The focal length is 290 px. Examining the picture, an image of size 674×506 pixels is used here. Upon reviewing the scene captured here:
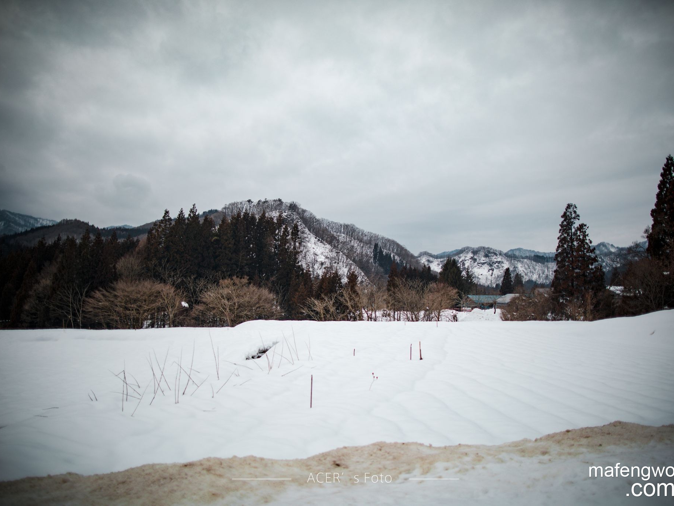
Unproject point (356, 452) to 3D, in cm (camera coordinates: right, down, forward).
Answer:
(21, 218, 315)

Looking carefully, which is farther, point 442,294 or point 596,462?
point 442,294

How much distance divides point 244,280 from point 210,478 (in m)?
28.4

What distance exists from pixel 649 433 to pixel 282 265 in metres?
48.1

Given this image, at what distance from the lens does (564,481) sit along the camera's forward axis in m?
2.19

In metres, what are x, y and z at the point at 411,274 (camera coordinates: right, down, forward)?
(18.77, 5.48, 71.83)

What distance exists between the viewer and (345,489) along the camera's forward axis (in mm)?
2382

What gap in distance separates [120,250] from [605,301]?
63012 millimetres

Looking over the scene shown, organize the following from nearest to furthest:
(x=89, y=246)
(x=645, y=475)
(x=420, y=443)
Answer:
1. (x=645, y=475)
2. (x=420, y=443)
3. (x=89, y=246)

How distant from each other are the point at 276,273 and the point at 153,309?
2362 centimetres

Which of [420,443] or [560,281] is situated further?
[560,281]

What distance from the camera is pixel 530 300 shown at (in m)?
29.4

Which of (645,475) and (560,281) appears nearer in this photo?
(645,475)

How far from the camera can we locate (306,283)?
41.6 metres

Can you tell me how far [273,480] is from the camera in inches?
102

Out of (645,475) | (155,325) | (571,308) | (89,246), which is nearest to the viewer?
(645,475)

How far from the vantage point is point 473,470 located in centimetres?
253

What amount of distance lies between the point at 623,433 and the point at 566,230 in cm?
3258

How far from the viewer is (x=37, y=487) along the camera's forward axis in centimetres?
235

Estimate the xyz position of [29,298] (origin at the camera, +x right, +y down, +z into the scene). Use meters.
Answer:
(-36.25, 5.43, 35.28)

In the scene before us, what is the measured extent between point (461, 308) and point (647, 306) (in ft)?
132

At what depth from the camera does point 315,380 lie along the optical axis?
6059 mm

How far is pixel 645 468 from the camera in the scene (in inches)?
88.3
